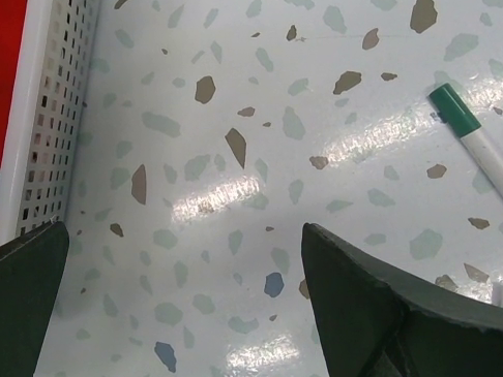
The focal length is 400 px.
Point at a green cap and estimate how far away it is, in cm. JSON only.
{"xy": [454, 113], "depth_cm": 22.4}
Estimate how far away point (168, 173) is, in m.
0.279
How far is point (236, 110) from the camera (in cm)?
26.8
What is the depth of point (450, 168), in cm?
23.0
